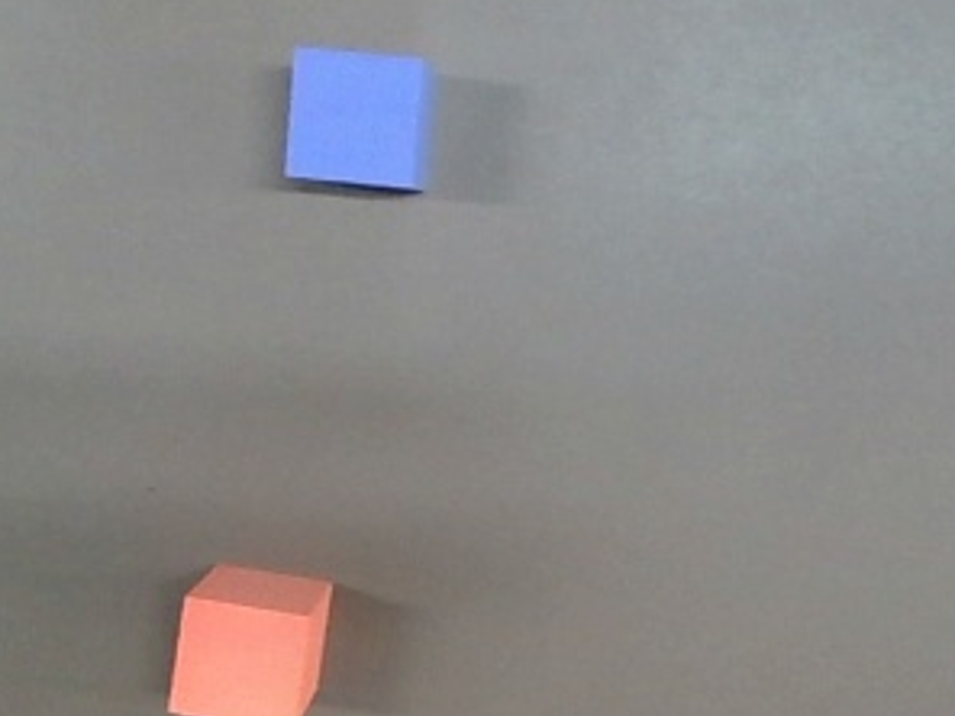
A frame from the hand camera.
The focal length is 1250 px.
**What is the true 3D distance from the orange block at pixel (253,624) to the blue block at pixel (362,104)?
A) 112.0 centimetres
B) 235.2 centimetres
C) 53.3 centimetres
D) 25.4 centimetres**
D) 25.4 centimetres

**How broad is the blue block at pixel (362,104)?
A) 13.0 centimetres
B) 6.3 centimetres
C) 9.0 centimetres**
B) 6.3 centimetres

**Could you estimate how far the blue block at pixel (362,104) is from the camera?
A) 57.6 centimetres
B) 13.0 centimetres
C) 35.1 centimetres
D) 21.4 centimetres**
A) 57.6 centimetres

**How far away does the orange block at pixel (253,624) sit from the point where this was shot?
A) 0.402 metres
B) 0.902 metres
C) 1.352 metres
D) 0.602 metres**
D) 0.602 metres

